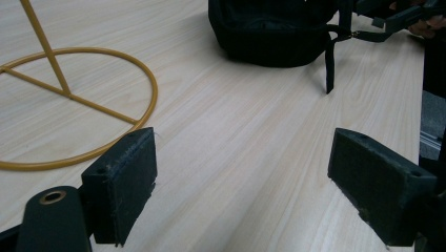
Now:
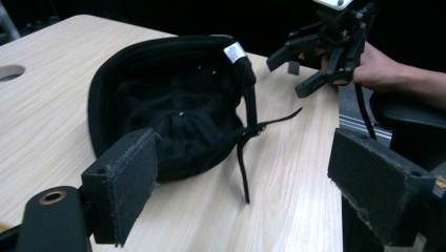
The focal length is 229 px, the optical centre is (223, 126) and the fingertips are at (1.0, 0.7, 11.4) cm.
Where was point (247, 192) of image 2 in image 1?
[330, 84]
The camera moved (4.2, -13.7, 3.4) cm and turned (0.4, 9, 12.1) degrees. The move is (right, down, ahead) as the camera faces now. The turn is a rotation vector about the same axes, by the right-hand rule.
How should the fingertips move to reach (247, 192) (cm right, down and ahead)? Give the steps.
In image 1: (330, 84)
Lens distortion: small
Corrected for the turn = (330, 84) rotated by (-0.4, -9, -12.1) degrees = (279, 71)
Disparity in y = 71 - 192 = -121 px
Pixels from centre = 71 - 126 = -55 px
Depth = (focal length × move down - pixels from centre × move ahead) / disparity = (229 × (-13.7) - (-55) × 3.4) / (-121) = (-3137.3 - (-187)) / (-121) = -2950.3 / (-121) = 24.4 cm
Right of the camera = (x - centre x) × depth / focal length = (247 - 223) × 24.4 / 229 = 2.6 cm
Down from the camera = (y - centre y) × depth / focal length = (192 - 126) × 24.4 / 229 = 7.0 cm
From the fingertips = (right, down, depth) - fingertips = (2.6, 7.0, 24.4) - (1.0, 0.7, 11.4) = (1.6, 6.3, 13.0) cm
Would closing now pinch that exact spot? no
